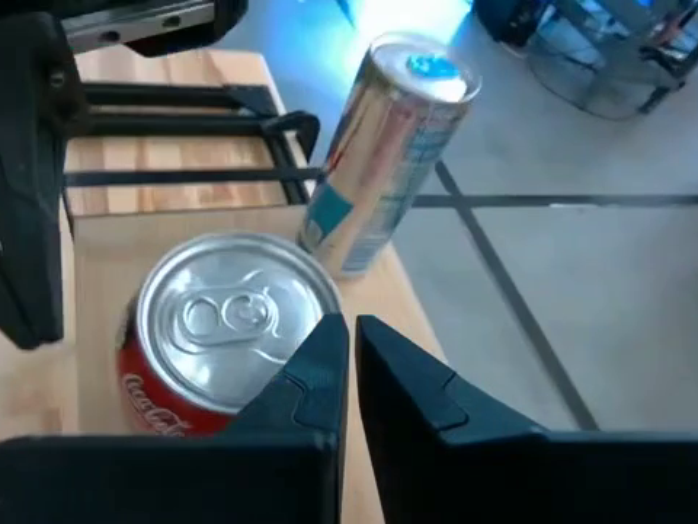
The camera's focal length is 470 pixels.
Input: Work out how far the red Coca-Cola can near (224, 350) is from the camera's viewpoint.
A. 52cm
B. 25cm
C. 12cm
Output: C
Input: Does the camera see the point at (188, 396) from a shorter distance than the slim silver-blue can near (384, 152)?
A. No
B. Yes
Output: B
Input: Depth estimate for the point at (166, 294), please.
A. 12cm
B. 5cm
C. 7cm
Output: A
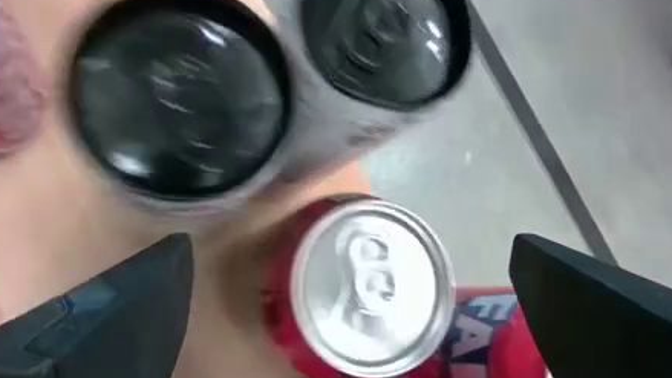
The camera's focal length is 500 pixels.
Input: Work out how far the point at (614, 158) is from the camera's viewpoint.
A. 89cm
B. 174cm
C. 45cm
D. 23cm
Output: B
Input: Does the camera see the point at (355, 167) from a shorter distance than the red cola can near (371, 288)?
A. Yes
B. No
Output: B
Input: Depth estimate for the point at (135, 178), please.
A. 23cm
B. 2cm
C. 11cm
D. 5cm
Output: C
